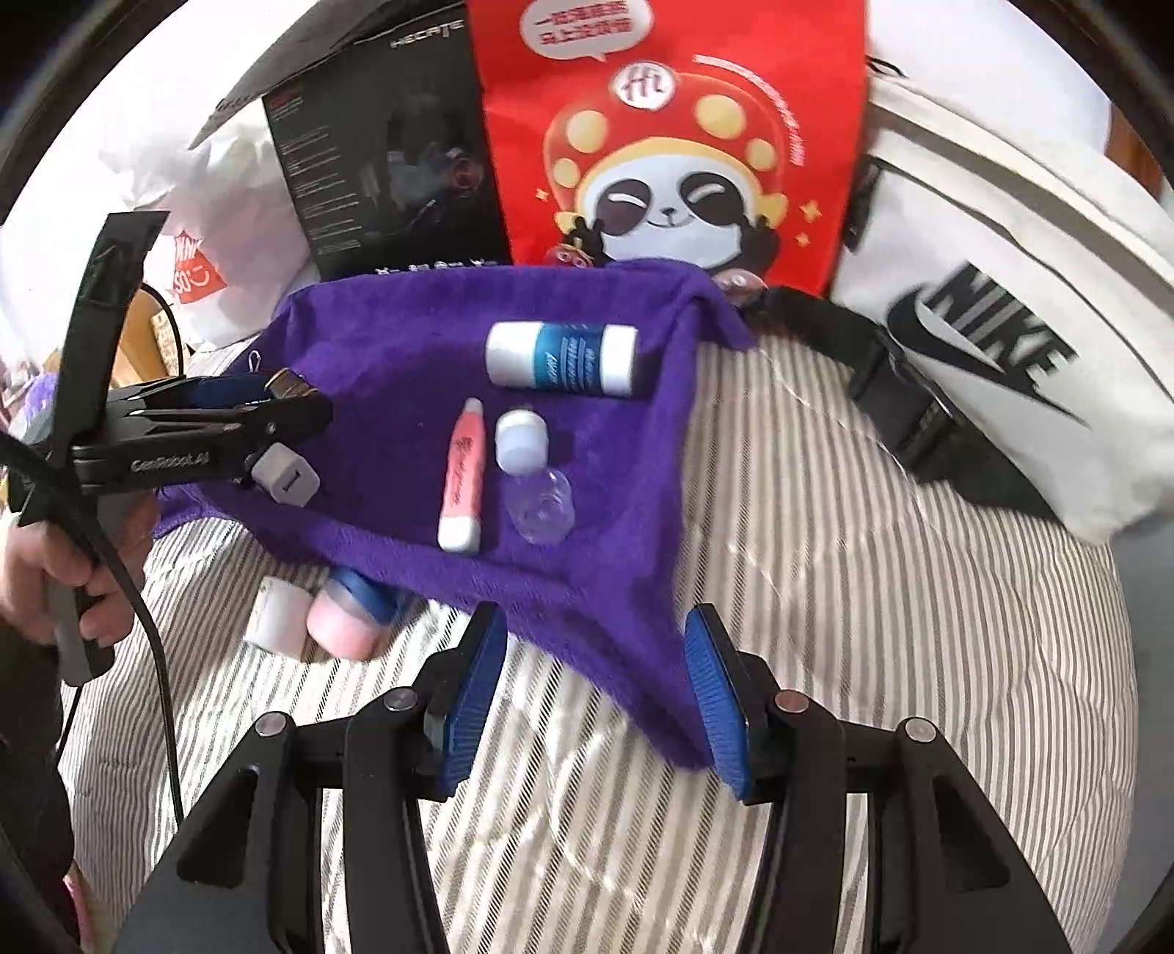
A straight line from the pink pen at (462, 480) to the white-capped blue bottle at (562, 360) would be three inches long.
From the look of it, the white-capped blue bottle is eight inches from the camera.
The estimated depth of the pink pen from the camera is eight inches.
